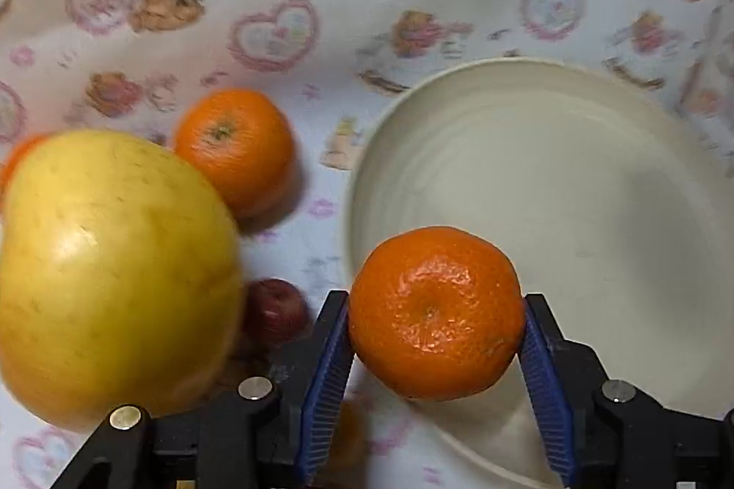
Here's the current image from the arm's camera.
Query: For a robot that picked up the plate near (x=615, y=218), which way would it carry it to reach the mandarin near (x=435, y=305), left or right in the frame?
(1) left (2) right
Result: (1) left
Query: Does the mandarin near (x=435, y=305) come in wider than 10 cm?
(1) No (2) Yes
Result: (1) No
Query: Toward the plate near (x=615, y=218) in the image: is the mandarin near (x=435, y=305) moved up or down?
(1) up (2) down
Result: (1) up
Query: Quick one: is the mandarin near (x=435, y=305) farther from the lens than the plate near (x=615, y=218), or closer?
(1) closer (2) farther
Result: (1) closer
